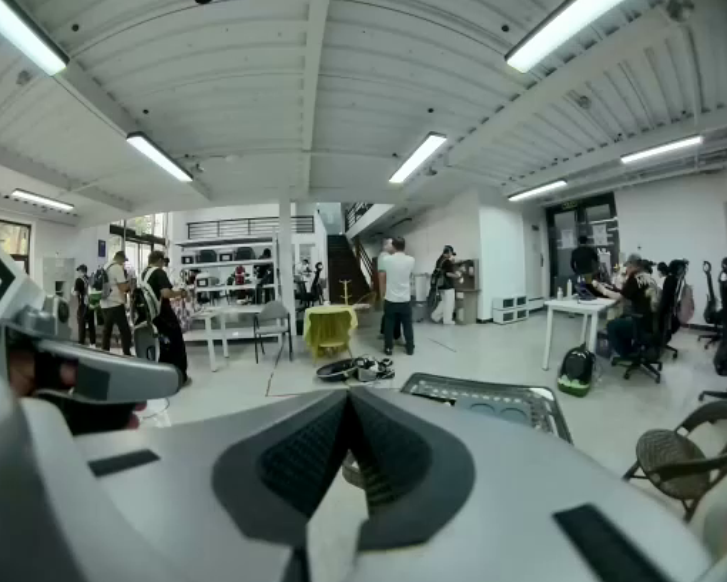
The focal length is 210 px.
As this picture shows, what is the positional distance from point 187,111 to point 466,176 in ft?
14.458

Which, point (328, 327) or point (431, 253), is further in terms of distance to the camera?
point (431, 253)

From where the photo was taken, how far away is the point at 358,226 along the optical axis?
5.668 meters

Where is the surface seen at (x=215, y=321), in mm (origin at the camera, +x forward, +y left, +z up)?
(3631, 2847, -620)

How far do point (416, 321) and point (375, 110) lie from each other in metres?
3.971

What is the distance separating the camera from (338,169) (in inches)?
129.87

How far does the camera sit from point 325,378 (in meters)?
2.261

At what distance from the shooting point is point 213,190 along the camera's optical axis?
333.2 centimetres

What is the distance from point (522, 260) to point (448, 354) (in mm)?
3342

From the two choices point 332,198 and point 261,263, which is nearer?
point 261,263

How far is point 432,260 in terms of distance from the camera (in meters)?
5.446

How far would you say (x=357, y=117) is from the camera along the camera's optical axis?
2050mm

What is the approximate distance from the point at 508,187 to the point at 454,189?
1.209m

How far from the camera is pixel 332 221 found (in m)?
5.587

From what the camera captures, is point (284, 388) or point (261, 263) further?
point (261, 263)

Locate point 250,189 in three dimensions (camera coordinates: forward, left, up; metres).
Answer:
(3.571, 2.162, 1.965)

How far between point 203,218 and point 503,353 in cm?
718.4

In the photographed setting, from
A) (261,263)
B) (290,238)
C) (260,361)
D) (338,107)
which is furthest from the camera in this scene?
(290,238)

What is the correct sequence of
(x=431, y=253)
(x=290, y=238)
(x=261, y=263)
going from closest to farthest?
(x=261, y=263), (x=290, y=238), (x=431, y=253)

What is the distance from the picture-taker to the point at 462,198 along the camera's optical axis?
4.353 meters

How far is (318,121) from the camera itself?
2060 millimetres

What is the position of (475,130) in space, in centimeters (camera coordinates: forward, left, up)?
(221.1, -146.4, 201.9)

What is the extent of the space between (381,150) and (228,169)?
240.6cm
